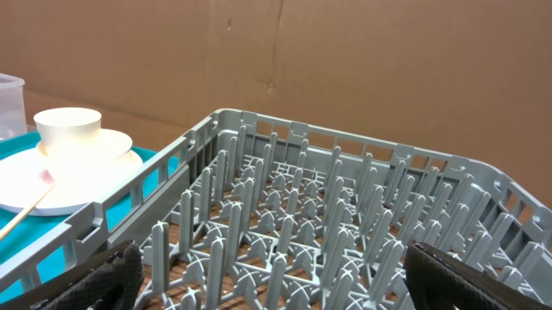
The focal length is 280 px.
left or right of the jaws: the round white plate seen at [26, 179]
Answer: Going by the photo, left.
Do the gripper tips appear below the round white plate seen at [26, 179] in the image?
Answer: Yes.
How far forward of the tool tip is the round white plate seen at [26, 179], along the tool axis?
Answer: About 23 centimeters along the axis.
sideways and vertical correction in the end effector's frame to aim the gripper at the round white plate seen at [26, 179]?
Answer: It's 32 centimeters to the left and 11 centimeters down in the gripper's frame.
